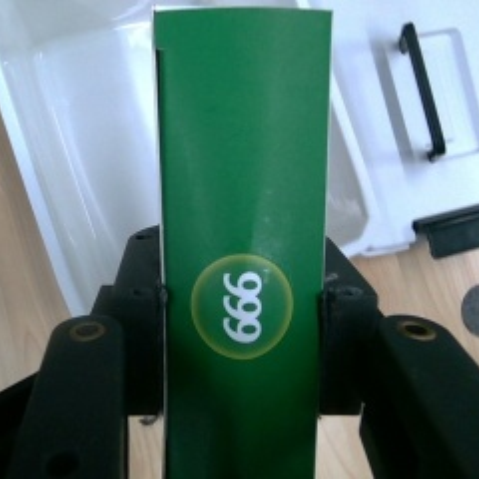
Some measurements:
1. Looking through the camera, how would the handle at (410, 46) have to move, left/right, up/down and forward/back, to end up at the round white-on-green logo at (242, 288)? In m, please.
0.156 metres left, then 0.154 metres down, then 0.247 metres back
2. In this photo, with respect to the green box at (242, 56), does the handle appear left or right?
right
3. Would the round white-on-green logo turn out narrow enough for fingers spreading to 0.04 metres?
yes
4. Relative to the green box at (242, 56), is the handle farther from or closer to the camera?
farther
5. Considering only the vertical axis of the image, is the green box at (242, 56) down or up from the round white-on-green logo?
up
